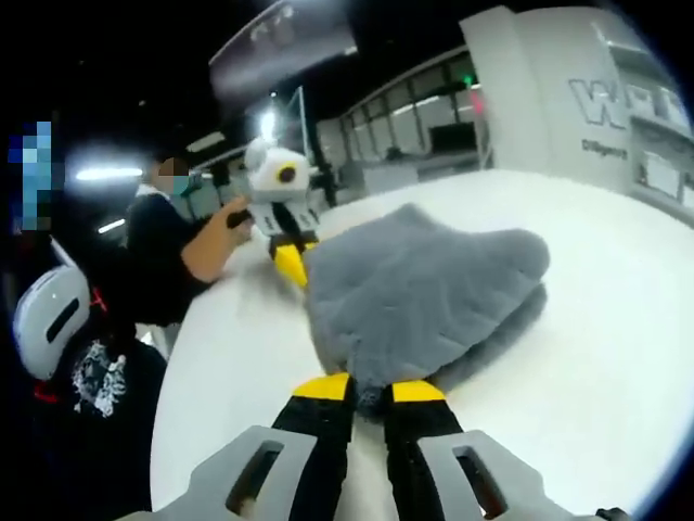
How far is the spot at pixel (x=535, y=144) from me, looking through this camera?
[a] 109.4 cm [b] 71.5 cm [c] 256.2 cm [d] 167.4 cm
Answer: [d]
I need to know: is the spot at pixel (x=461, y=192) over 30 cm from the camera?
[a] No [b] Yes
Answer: [b]
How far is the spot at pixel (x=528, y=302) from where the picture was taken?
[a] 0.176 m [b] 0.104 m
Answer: [a]
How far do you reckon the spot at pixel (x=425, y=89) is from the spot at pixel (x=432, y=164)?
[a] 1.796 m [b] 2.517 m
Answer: [b]
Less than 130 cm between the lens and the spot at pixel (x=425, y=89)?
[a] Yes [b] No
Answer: [b]
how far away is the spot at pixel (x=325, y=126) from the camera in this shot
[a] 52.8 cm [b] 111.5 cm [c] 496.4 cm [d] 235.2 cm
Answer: [c]
